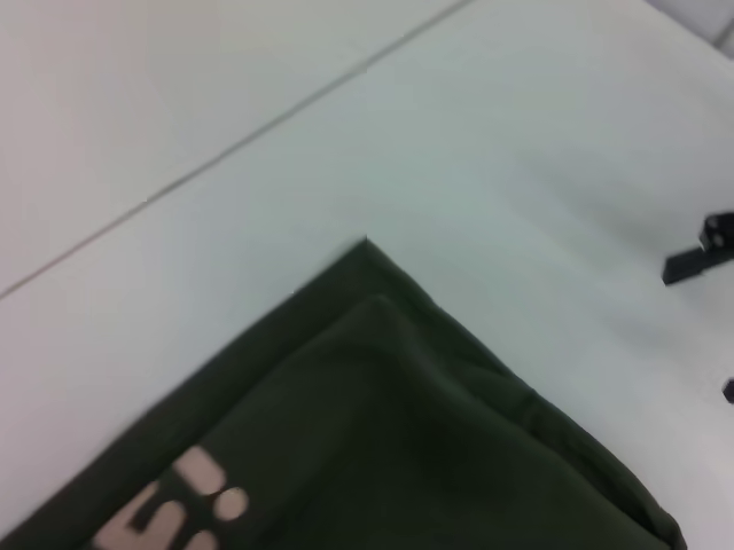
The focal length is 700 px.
* **depth of the surface at (283,28) (cm):** 51.8
* **the surface at (444,57) camera depth (cm):** 53.5
* **depth reading for the surface at (554,46) (cm):** 56.6
* **the surface at (129,118) depth value (cm):** 45.1
* **true distance the surface at (129,118) to the surface at (554,46) (cm):** 33.6
* **the surface at (304,88) depth (cm):** 49.2
* **camera-to-surface at (518,401) distance (cm):** 38.6
